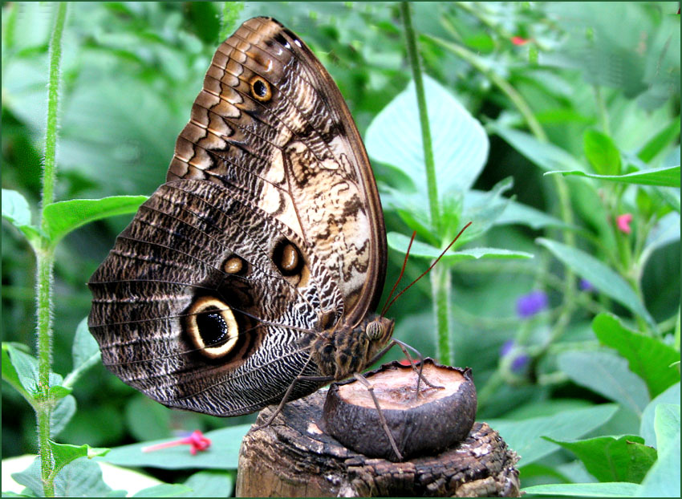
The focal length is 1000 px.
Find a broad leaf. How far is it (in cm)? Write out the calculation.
Location: (452, 256)
Endpoints: (389, 245), (530, 257)
Apparent span = √((530 - 389)² + (257 - 245)²) = 142 px
Physical span ≈ 3.7 cm
Depth = focal length × physical span / apparent span = 1000 × 3.7 / 142 = 26.1 cm
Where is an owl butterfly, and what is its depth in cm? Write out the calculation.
Location: (252, 242)
Endpoints: (204, 409), (303, 43)
Apparent span = √((303 - 204)² + (409 - 43)²) = 379 px
Physical span ≈ 9.5 cm
Depth = focal length × physical span / apparent span = 1000 × 9.5 / 379 = 25.1 cm
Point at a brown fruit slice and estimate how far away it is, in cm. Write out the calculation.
Location: (402, 411)
Endpoints: (322, 422), (476, 401)
Apparent span = √((476 - 322)² + (422 - 401)²) = 155 px
Physical span ≈ 3.3 cm
Depth = focal length × physical span / apparent span = 1000 × 3.3 / 155 = 21.3 cm
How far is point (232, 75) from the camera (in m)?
0.25
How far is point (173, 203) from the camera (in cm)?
24.9
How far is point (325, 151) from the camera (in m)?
0.25
